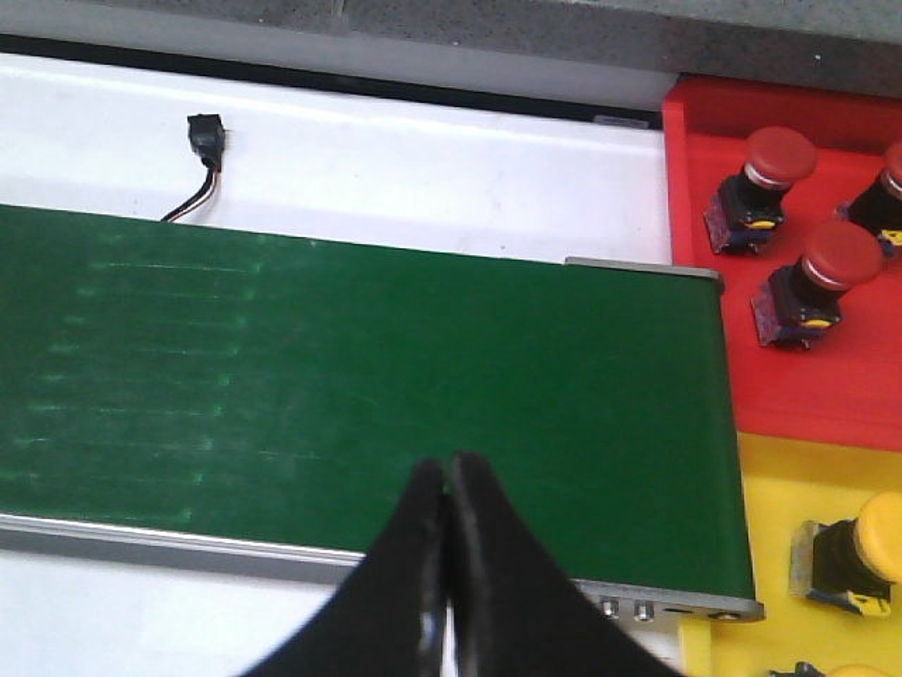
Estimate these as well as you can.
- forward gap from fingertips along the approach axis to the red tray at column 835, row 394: 9.9 in.
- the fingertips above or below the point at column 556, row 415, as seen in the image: Below.
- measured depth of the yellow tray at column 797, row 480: 14.1 in.
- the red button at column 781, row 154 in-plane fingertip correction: 6.8 in to the right, 0.9 in up.
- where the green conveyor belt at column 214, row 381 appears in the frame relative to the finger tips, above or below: Above.
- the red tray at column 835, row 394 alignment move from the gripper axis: 8.2 in to the right, 4.0 in down.
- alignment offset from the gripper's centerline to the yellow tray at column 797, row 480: 6.9 in to the right, 5.1 in down.
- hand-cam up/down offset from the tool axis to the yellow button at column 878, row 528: 4.0 in down.
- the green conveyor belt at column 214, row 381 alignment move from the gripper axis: 4.1 in to the left, 2.3 in down.
